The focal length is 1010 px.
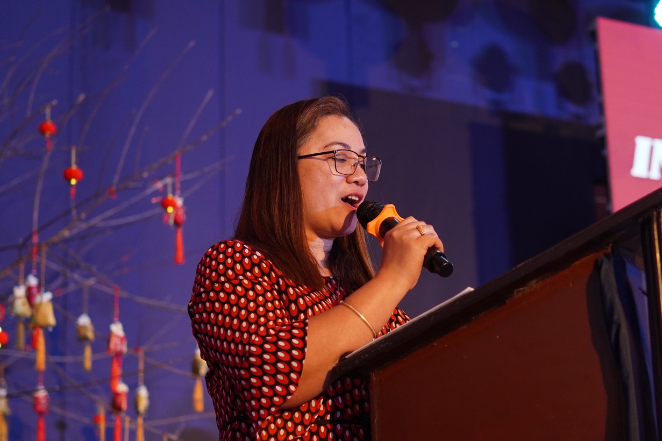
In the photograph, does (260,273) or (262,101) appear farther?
(262,101)

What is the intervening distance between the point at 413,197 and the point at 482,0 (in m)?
1.15

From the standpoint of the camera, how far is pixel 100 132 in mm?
4084

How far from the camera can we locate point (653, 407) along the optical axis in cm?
103

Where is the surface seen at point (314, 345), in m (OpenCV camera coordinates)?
(-0.02, 0.16, 1.28)

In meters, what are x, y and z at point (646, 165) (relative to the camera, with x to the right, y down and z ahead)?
(1.40, -0.25, 4.41)

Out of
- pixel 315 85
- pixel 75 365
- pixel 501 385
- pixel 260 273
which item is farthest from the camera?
pixel 315 85

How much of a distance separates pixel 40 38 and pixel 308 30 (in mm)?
1176

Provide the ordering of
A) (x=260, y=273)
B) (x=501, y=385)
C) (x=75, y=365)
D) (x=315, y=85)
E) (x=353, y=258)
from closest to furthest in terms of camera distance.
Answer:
(x=501, y=385), (x=260, y=273), (x=353, y=258), (x=75, y=365), (x=315, y=85)

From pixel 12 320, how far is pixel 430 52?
2.30 meters

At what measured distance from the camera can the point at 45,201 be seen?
3.91 m

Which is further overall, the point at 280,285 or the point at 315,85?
the point at 315,85

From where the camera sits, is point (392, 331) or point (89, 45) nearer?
point (392, 331)

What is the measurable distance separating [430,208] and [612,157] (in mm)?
863

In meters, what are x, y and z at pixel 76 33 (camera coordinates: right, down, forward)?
(-1.01, -0.75, 4.13)

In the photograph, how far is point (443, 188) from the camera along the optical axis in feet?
15.5

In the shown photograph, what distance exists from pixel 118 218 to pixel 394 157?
1.31m

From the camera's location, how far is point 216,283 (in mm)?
1359

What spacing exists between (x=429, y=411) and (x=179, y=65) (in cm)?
335

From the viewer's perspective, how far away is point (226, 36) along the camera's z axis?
4.42 m

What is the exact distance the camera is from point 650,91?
451 centimetres

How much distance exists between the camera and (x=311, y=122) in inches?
65.8

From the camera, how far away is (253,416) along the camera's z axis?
4.24 feet
